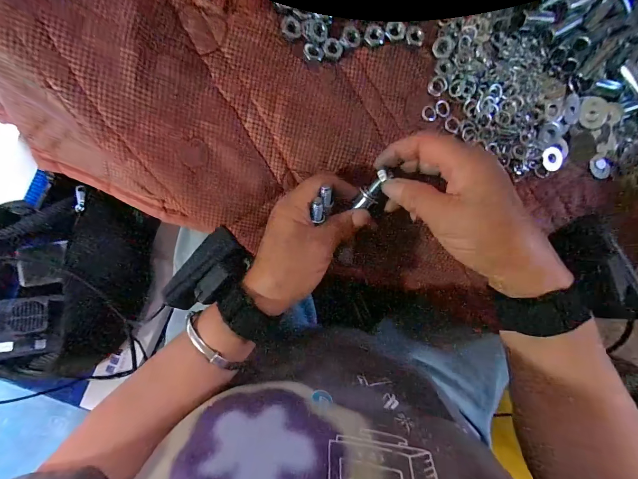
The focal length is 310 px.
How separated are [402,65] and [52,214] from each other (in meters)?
0.47

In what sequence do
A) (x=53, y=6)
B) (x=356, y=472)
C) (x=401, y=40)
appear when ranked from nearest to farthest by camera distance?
(x=356, y=472) < (x=53, y=6) < (x=401, y=40)

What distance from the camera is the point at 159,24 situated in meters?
0.23

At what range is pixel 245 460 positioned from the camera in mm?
179

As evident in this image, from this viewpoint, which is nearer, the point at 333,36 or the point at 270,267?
the point at 270,267

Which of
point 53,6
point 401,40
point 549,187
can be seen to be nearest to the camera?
point 53,6

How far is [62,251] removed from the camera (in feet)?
1.35

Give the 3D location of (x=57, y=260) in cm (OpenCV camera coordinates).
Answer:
(-34.4, 2.8, 40.9)

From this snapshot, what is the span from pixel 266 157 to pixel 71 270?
13.39 inches

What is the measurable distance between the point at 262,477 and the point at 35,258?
424mm

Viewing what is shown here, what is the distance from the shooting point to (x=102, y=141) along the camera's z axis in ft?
0.78

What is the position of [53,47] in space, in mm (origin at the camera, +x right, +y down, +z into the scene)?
(-181, -130, 212)

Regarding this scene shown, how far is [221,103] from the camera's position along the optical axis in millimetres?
247

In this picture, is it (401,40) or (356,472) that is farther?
(401,40)

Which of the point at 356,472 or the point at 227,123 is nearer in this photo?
the point at 356,472

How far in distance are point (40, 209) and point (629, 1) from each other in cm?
70.0

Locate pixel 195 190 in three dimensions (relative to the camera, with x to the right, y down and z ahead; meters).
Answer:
(-0.106, -0.042, 0.268)

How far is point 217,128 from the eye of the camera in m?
0.25

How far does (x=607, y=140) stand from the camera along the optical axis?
288 mm

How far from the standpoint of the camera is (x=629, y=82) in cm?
27.9

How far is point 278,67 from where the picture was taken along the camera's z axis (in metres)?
0.25

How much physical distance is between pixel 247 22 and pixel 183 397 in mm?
287

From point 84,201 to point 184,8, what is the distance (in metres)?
0.31
